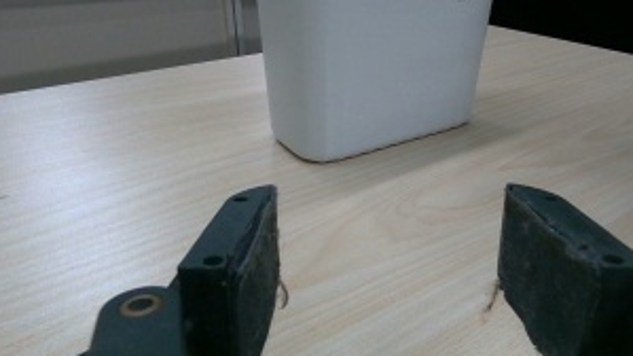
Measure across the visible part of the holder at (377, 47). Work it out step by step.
Physical size ≈ 13.9 cm
Opposite edges: (266, 61), (483, 38)
Size in pixels = √((483 − 266)² + (61 − 38)²) = 218 px
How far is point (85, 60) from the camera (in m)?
1.386
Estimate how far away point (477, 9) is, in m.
0.284
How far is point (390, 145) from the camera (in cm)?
29.9
